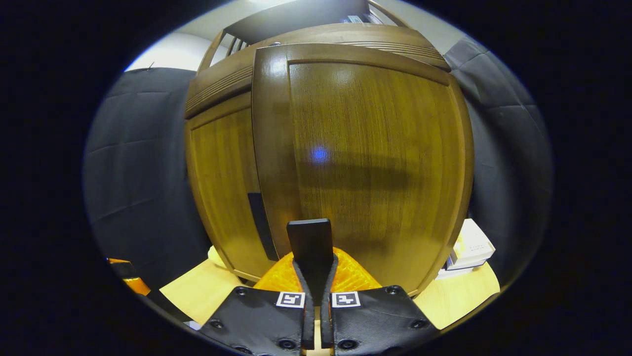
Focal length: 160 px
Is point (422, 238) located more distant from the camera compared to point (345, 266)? yes
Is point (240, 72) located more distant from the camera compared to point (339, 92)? yes
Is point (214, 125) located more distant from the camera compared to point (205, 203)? no
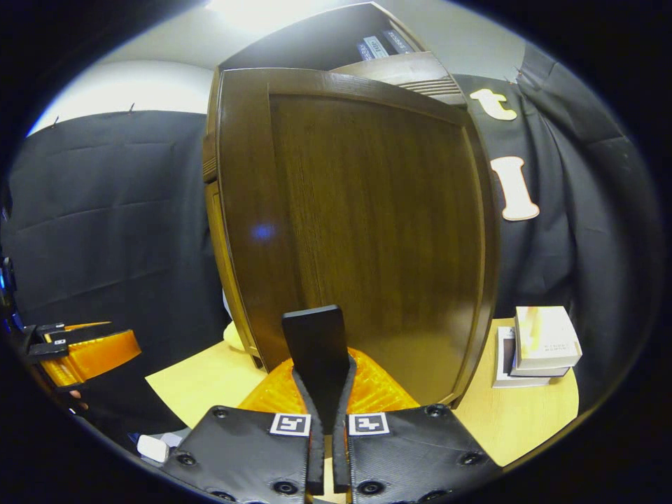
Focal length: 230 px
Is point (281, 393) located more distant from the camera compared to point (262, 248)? no
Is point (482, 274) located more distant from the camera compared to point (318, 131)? yes
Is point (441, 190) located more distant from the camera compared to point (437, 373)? no
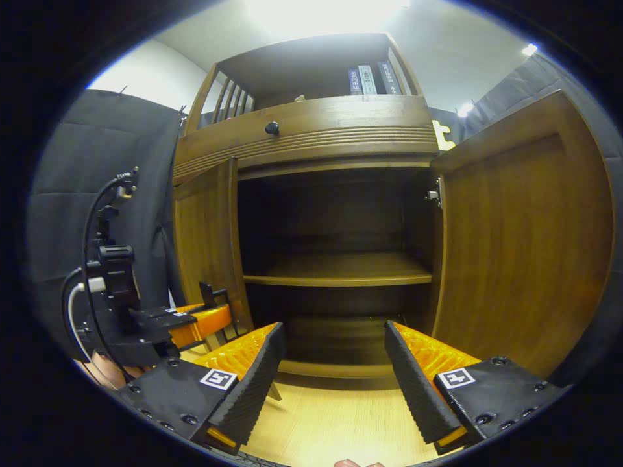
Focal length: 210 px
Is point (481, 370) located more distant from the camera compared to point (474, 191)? no
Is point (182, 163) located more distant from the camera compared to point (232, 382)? yes
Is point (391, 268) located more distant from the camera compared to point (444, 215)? yes
